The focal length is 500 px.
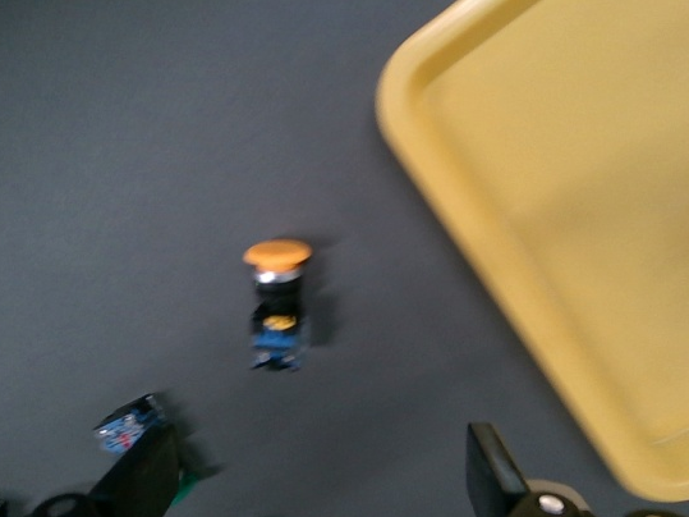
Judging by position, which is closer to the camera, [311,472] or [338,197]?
[338,197]

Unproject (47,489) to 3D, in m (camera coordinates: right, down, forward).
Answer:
(-0.246, 0.191, 0.402)

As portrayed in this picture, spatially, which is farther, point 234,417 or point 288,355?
point 234,417

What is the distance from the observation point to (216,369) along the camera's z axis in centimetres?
35.5

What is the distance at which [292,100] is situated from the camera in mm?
299

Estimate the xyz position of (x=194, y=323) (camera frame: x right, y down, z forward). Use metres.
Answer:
(-0.105, 0.046, 0.347)

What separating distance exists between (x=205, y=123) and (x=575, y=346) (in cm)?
26.9

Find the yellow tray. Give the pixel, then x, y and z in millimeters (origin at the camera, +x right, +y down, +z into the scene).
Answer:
(533, 214), at (114, -26, 298)

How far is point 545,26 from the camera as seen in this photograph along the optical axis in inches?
10.65

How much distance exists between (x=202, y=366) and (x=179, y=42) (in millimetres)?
216

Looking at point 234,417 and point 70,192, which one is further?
point 234,417

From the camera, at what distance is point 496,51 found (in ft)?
0.907

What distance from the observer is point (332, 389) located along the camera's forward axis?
0.350 meters

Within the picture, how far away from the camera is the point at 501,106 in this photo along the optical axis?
28.4cm

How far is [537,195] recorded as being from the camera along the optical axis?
29.5cm

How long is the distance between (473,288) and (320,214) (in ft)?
0.359

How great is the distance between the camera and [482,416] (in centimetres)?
34.3

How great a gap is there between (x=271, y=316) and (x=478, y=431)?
183 mm
